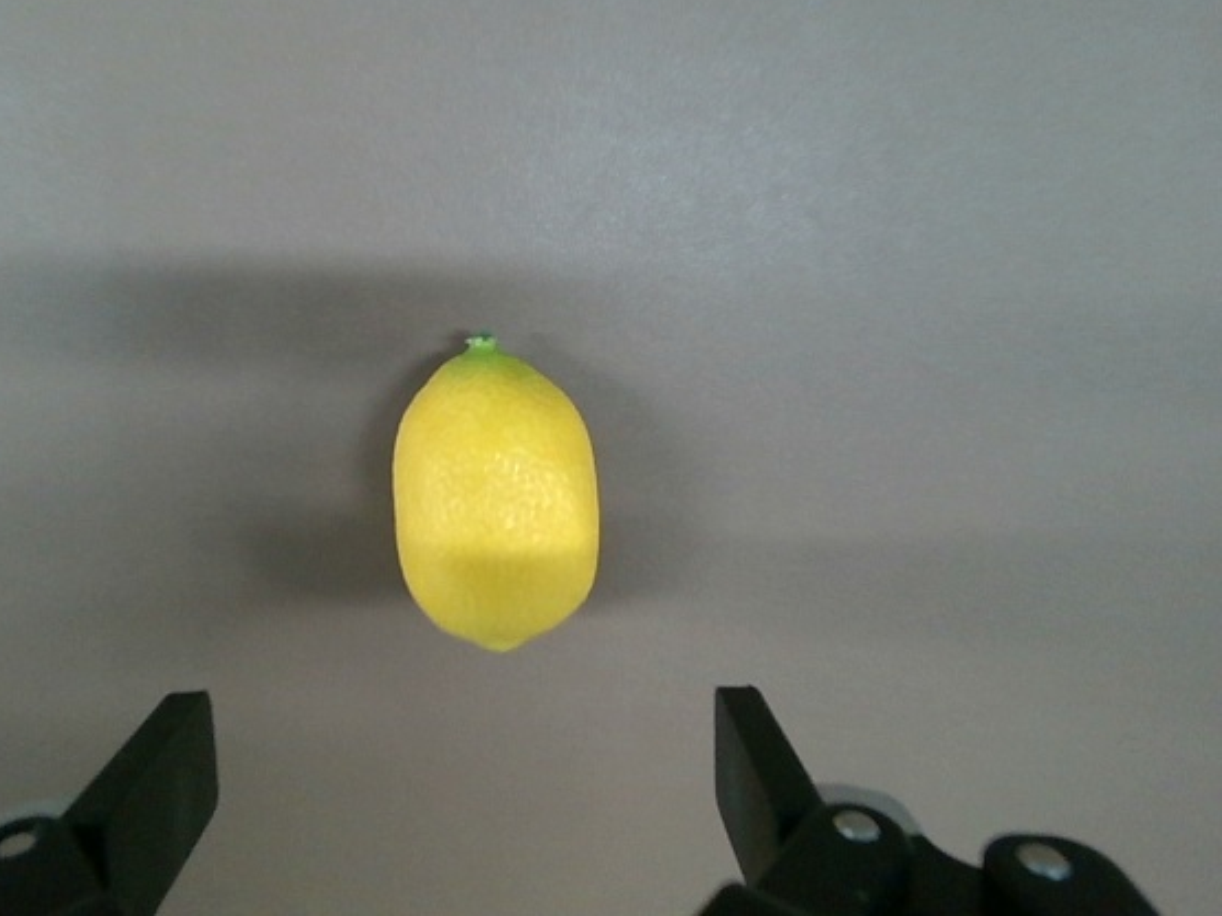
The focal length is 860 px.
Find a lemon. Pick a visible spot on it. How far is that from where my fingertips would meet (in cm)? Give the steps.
Where the fingertips would meet: at (466, 701), depth ≈ 16.4 cm
Lemon: at (496, 463), depth ≈ 22.5 cm
Ahead = object depth − fingertip depth = 22.5 − 16.4 = 6.1 cm
Right of the fingertips ≈ 0.4 cm
Down from the fingertips ≈ -4.1 cm
Distance = √(ahead² + right² + down²) = √(6.1² + 0.4² + (-4.1)²) = 7.4 cm
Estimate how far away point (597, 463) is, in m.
0.279
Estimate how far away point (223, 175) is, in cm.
26.3
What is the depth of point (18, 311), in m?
0.272
